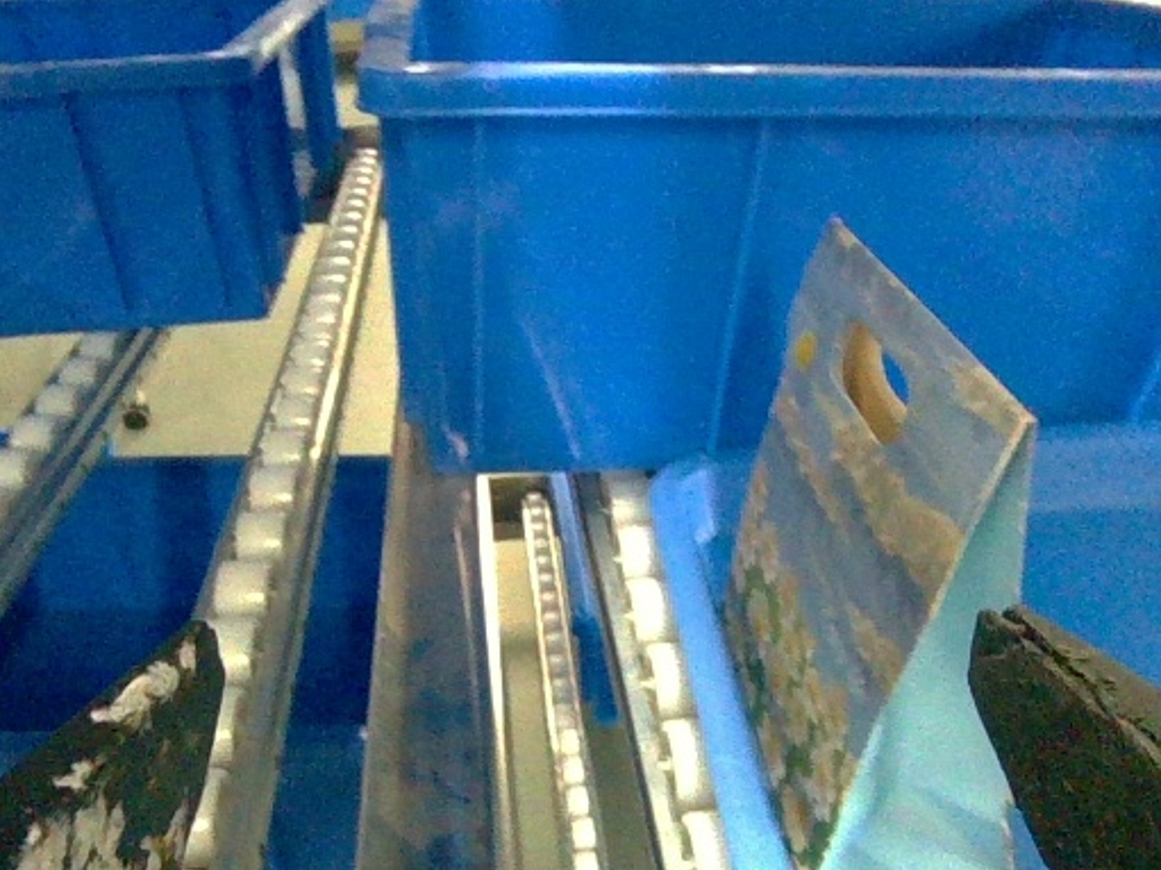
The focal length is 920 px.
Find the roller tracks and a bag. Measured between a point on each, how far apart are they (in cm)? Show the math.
Roller tracks: at (305, 448), depth ≈ 48.6 cm
Bag: at (871, 584), depth ≈ 22.8 cm
Difference across the image ≈ 20.8 cm
Depth difference = 48.6 − 22.8 = 25.8 cm
Total distance = √(difference across the image² + depth difference²) = √(20.8² + 25.8²) = 33.1 cm
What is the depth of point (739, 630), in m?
0.332
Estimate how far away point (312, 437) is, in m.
0.504
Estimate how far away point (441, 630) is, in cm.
32.3
